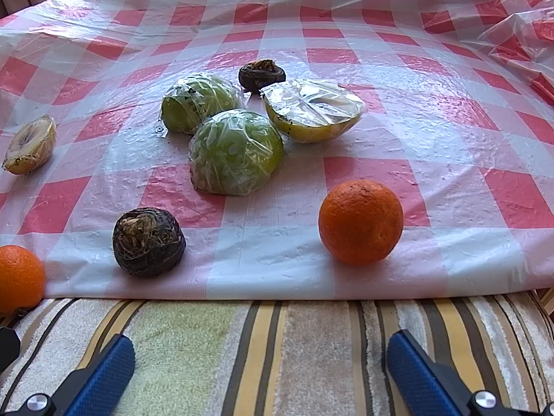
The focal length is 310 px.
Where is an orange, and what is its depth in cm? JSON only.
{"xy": [360, 217], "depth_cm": 11.7}
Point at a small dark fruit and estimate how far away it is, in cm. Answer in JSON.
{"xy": [148, 242], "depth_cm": 13.8}
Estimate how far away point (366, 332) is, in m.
0.115
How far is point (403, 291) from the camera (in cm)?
13.0
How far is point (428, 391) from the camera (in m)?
0.074
